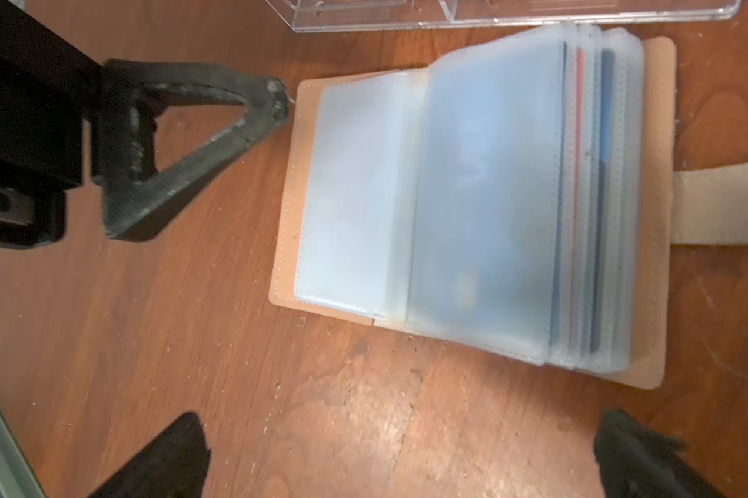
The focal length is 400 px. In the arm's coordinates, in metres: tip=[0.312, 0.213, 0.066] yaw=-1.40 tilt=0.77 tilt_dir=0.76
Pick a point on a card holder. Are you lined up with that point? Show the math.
Card holder: at (468, 205)
Spot straight below the gripper: (482, 379)
Offset right in the picture ~ 0.005 m (measured parallel to the ground, though from here the point appears left of the landing spot)
Offset up in the picture ~ 0.057 m
Picture right, in the arm's axes = (cos(yaw), sin(yaw)) = (cos(-1.40), sin(-1.40)) = (0.170, -0.985)
Picture up, in the arm's axes = (-sin(yaw), cos(yaw)) = (0.985, 0.170)
Move = offset right * picture right + offset up * picture up = 0.005 * (0.170, -0.985) + 0.057 * (0.985, 0.170) = (0.057, 0.005) m
Target = tip + move = (0.312, 0.213) + (0.057, 0.005) = (0.369, 0.218) m
Length of the move = sqrt(0.057**2 + 0.005**2) = 0.057 m
Lined up (within 0.02 m)? 0.057 >= 0.02, so no
